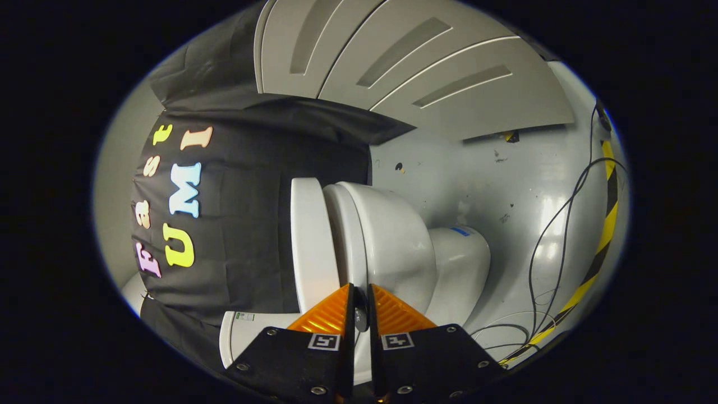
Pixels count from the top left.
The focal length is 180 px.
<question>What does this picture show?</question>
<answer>It shows a gripper in front of a white toilet, with black cloth bearing the words "Fast UMI" in colourful letters.</answer>
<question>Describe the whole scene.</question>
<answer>A fisheye view shows a white toilet standing on a grey floor, with the black and orange jaws of a gripper at the bottom edge. Black cloth hangs behind it with colourful letters spelling "Fast UMI". Grey panels are at the top, and dark cables and black and yellow striped tape are on the right.</answer>
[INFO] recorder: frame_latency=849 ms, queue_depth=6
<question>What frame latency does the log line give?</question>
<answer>The log line gives a frame latency of 849 ms.</answer>
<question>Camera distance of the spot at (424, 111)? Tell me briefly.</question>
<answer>26.1 centimetres from the camera.</answer>
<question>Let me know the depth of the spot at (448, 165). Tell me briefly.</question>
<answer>I'd estimate 46.5 centimetres.</answer>
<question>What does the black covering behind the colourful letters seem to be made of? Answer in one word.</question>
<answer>Fabric</answer>
